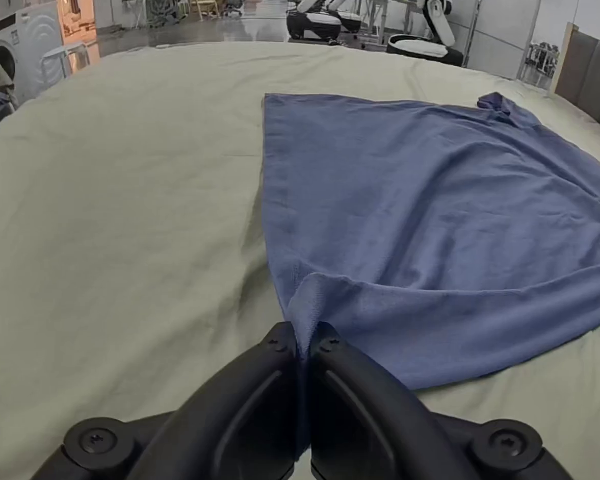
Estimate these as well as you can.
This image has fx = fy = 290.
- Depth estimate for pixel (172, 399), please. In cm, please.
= 13.4
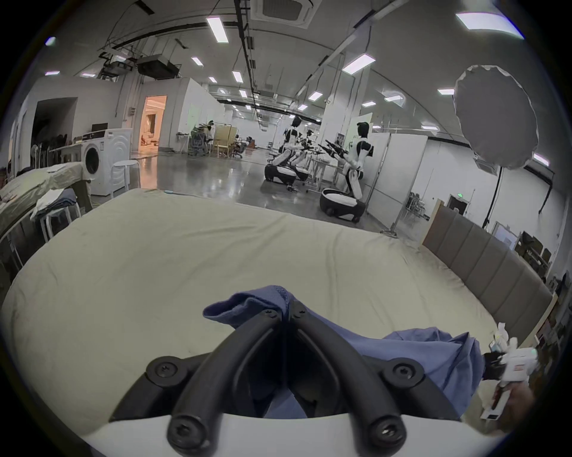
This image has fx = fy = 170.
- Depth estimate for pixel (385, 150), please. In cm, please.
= 280.9
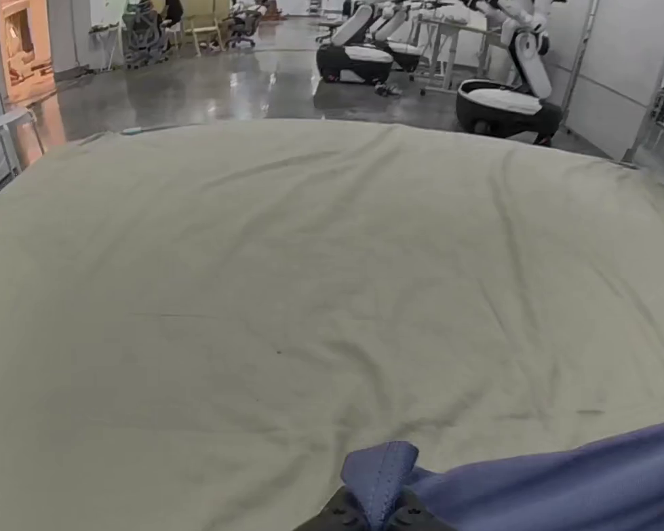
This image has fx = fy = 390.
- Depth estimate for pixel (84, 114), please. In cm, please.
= 331.9
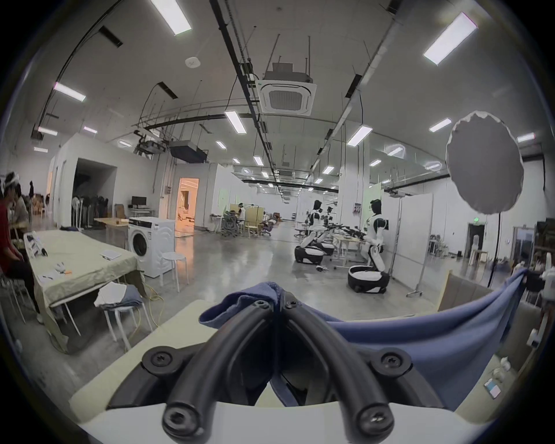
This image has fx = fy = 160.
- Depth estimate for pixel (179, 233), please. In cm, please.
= 563.0
